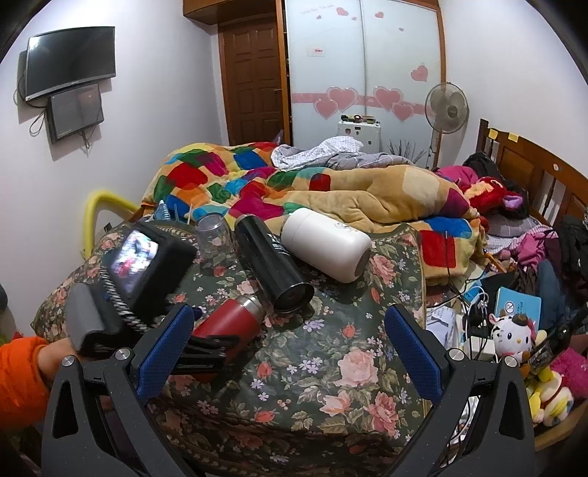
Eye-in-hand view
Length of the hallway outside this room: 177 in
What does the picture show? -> A cluttered bedroom where a gripper's blue-padded jaws reach over a floral cloth with several bottle-like containers on it.
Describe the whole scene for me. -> A bedroom with a dark floral cloth in the foreground holding a red, a black and a white cylindrical container plus a clear one. Behind it is a bed with a colourful patchwork blanket, in front of a wardrobe with pink hearts and a wooden door. Clothes and stuffed toys are piled on the right, and a hand in an orange sleeve holds a black device on the left.
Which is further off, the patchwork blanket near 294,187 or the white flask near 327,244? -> patchwork blanket
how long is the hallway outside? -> 177 in
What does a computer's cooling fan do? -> It moves air over the hot parts so they don't overheat.
